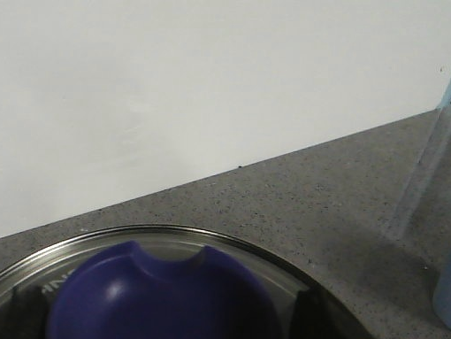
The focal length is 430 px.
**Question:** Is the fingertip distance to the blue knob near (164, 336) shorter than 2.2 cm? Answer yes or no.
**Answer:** yes

